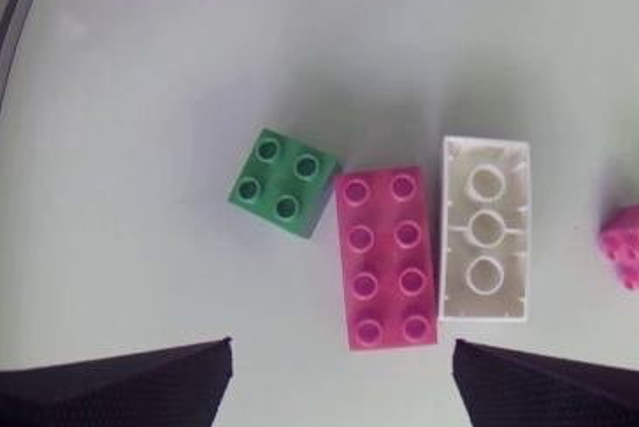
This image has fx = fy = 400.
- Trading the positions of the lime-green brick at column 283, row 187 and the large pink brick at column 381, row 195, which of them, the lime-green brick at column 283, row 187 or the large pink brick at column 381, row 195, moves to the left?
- the large pink brick
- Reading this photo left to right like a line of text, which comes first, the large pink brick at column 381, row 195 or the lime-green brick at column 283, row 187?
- the lime-green brick
